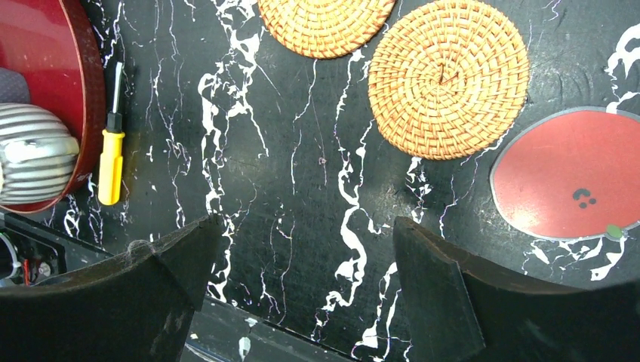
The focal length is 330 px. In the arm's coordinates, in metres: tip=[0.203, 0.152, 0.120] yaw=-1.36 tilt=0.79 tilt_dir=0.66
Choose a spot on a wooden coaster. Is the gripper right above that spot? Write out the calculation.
Wooden coaster: at (450, 68)
Where the gripper would land: (366, 184)
Error right in the picture ~ 0.055 m
Error up in the picture ~ 0.079 m
Picture right, in the arm's axes = (cos(yaw), sin(yaw)) = (cos(-1.36), sin(-1.36)) = (0.209, -0.978)
Picture up, in the arm's axes = (-sin(yaw), cos(yaw)) = (0.978, 0.209)
Move = error right * picture right + error up * picture up = 0.055 * (0.209, -0.978) + 0.079 * (0.978, 0.209) = (0.089, -0.037) m
Target = tip + move = (0.203, 0.152) + (0.089, -0.037) = (0.292, 0.115) m
Length of the move = sqrt(0.089**2 + (-0.037)**2) = 0.096 m
Lined up (within 0.02 m)? 0.096 >= 0.02, so no
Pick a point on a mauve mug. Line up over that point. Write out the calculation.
Mauve mug: at (38, 146)
Where the gripper would land: (366, 184)
Error right in the picture ~ -0.274 m
Error up in the picture ~ 0.027 m
Picture right, in the arm's axes = (cos(yaw), sin(yaw)) = (cos(-1.36), sin(-1.36)) = (0.209, -0.978)
Picture up, in the arm's axes = (-sin(yaw), cos(yaw)) = (0.978, 0.209)
Move = error right * picture right + error up * picture up = -0.274 * (0.209, -0.978) + 0.027 * (0.978, 0.209) = (-0.031, 0.274) m
Target = tip + move = (0.203, 0.152) + (-0.031, 0.274) = (0.172, 0.426) m
Length of the move = sqrt((-0.031)**2 + 0.274**2) = 0.276 m
Lined up before the move (within 0.02 m)? 0.276 >= 0.02, so no
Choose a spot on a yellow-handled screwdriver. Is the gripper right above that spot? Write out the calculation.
Yellow-handled screwdriver: at (109, 177)
Where the gripper would land: (366, 184)
Error right in the picture ~ -0.264 m
Error up in the picture ~ -0.008 m, after correcting for the viewing angle (in raw pixels, the point is above the landing spot)
Picture right, in the arm's axes = (cos(yaw), sin(yaw)) = (cos(-1.36), sin(-1.36)) = (0.209, -0.978)
Picture up, in the arm's axes = (-sin(yaw), cos(yaw)) = (0.978, 0.209)
Move = error right * picture right + error up * picture up = -0.264 * (0.209, -0.978) + (-0.008) * (0.978, 0.209) = (-0.063, 0.257) m
Target = tip + move = (0.203, 0.152) + (-0.063, 0.257) = (0.140, 0.409) m
Length of the move = sqrt((-0.063)**2 + 0.257**2) = 0.265 m
Lined up (within 0.02 m)? 0.265 >= 0.02, so no
